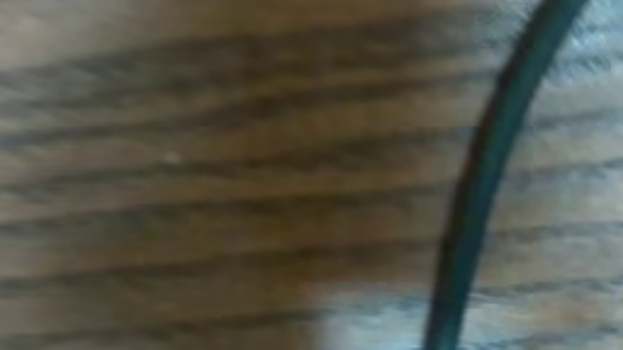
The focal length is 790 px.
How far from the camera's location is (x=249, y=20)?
9.6cm

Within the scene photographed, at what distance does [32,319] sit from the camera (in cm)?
10.8

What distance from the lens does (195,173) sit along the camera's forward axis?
0.101m

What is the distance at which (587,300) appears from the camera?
0.324ft

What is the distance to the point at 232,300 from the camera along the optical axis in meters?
0.105

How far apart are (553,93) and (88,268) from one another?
62 millimetres

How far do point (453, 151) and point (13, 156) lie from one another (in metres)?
0.053

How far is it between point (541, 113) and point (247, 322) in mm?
46

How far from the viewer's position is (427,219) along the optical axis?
0.099 meters

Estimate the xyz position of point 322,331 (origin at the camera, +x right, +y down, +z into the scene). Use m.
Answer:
(0.002, 0.021, 0.104)

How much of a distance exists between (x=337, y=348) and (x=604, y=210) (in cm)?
3.9

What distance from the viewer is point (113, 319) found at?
0.107 meters

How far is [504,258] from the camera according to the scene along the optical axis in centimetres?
9.9

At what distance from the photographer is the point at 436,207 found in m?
0.098

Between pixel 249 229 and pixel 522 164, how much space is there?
0.035 meters

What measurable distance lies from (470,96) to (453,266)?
0.022 m

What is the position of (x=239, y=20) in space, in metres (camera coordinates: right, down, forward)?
(-0.008, -0.018, 0.096)

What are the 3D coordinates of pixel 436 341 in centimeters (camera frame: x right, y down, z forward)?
(1.6, 2.2, 10.2)
